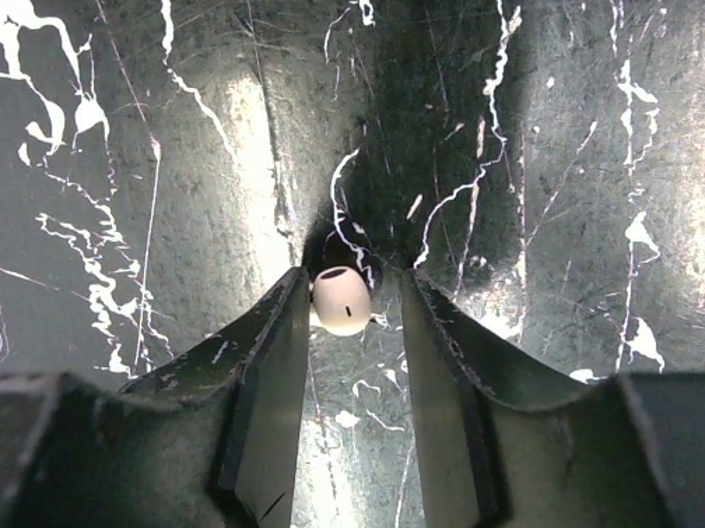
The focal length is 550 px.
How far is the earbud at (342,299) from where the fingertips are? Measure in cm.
0.6
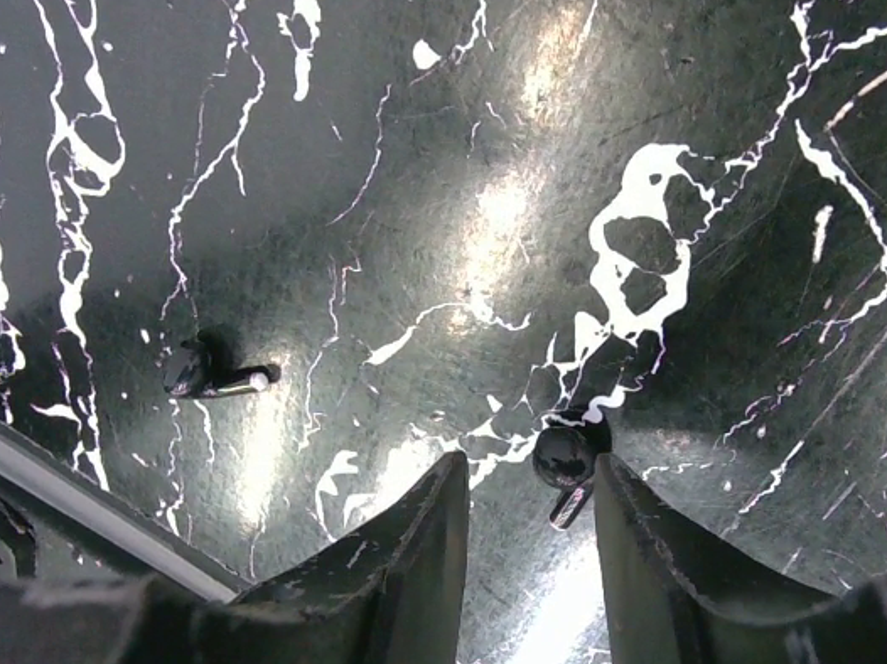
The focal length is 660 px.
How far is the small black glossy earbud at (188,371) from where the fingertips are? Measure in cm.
11.2
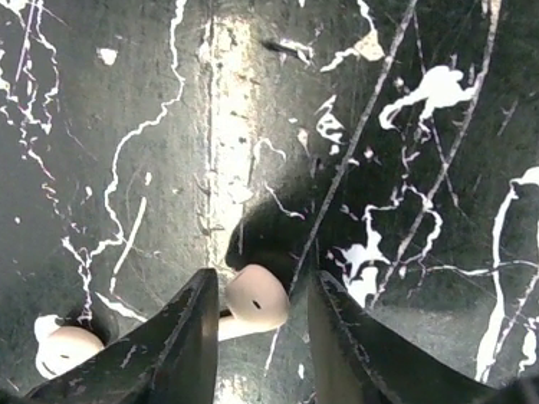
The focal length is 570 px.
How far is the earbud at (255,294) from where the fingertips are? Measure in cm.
0.4
